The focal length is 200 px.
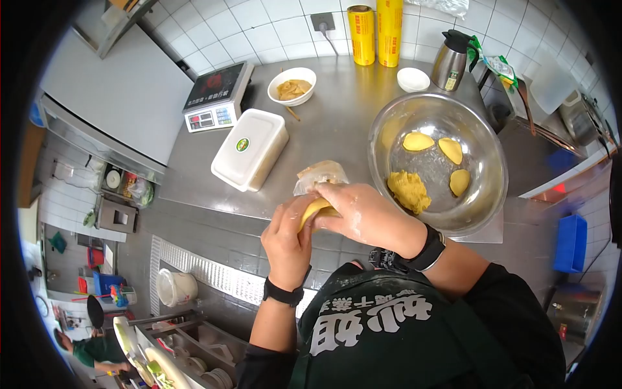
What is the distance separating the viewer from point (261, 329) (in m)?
0.260

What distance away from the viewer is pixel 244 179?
0.567m

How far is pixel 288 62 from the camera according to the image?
0.812 metres

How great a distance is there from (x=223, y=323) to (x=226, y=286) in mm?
338

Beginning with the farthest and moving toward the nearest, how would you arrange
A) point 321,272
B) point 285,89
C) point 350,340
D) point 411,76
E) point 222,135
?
1. point 321,272
2. point 222,135
3. point 285,89
4. point 411,76
5. point 350,340

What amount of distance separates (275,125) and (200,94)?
1.645 feet

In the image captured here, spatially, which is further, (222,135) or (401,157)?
(222,135)

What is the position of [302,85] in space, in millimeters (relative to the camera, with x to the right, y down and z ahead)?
(-76, -423, 660)

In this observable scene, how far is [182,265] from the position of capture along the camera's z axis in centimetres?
159.0

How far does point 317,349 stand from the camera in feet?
0.660

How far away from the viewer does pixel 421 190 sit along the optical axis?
50.0cm

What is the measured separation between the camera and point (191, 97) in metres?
0.724

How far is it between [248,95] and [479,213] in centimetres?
96.9

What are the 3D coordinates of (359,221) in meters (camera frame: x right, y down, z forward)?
(0.043, 0.027, 0.227)

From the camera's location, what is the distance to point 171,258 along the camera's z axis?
1.658m

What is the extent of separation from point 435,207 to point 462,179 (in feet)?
0.415

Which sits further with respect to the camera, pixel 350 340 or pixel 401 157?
pixel 401 157

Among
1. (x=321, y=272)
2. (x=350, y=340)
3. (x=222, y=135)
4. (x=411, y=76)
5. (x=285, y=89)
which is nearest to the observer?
(x=350, y=340)

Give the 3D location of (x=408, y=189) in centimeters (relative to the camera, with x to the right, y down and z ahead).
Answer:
(22.3, -2.4, 48.6)

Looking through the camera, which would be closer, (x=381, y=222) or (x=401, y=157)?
(x=381, y=222)

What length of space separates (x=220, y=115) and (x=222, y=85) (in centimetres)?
13.4

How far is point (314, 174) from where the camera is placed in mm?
521

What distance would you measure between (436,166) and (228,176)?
65.2 cm
